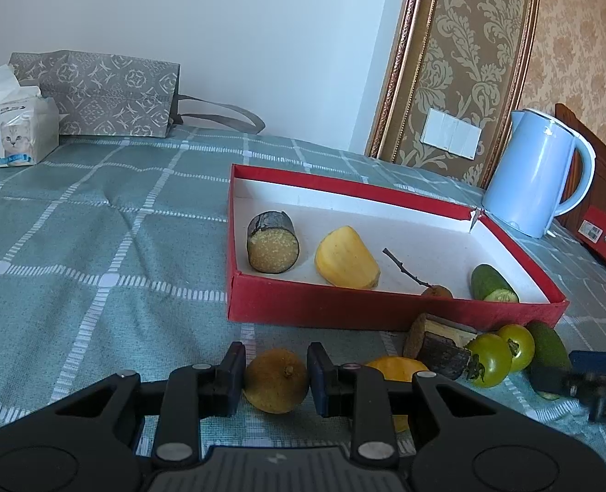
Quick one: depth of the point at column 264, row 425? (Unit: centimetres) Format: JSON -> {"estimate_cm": 13.4}
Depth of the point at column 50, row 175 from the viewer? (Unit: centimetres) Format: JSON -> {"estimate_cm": 30.1}
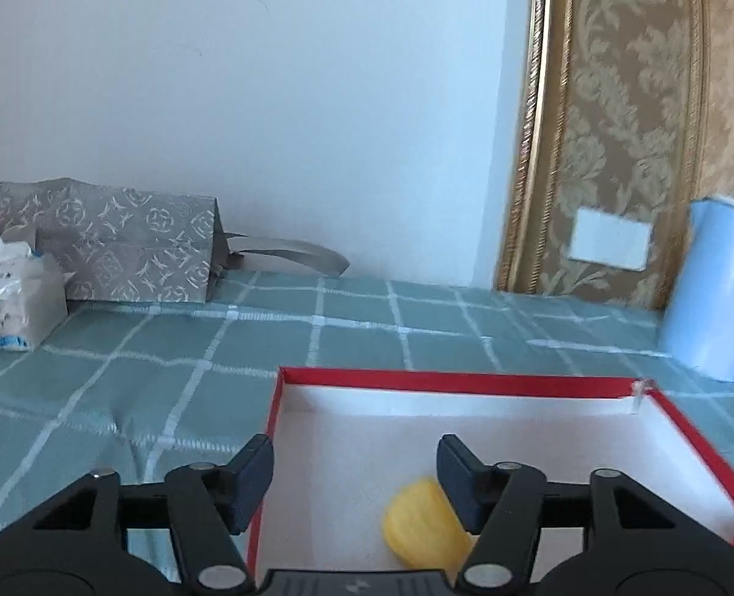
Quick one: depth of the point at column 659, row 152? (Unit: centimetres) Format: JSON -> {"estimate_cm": 68.2}
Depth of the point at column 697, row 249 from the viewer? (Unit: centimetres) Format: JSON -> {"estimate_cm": 49.1}
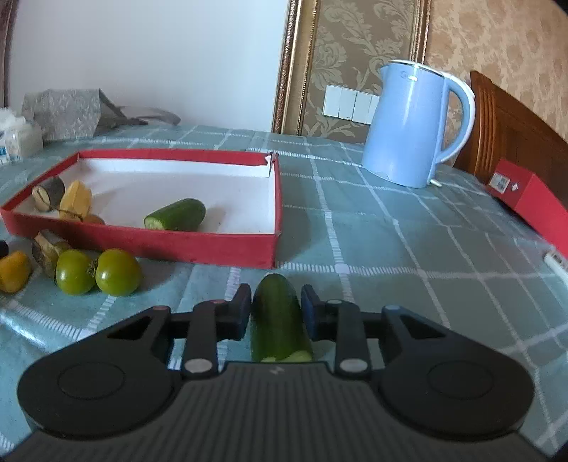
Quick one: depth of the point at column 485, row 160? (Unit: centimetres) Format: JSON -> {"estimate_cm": 64.5}
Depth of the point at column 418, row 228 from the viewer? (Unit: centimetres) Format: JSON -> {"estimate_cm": 31.1}
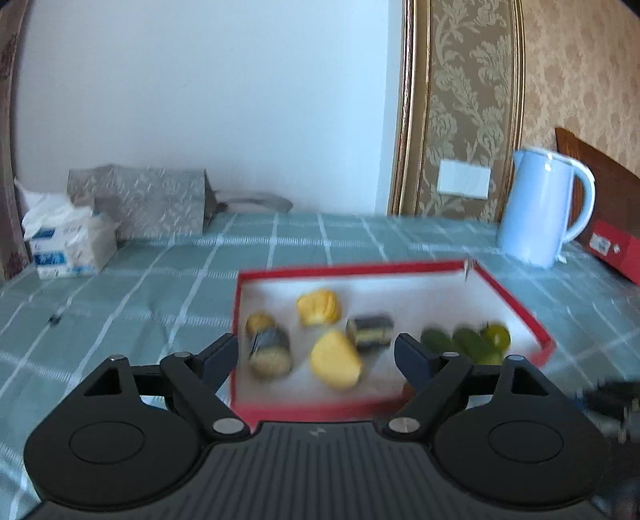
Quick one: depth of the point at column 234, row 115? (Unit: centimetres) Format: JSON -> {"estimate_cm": 68.1}
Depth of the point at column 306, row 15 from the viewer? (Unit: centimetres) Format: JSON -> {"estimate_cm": 57.4}
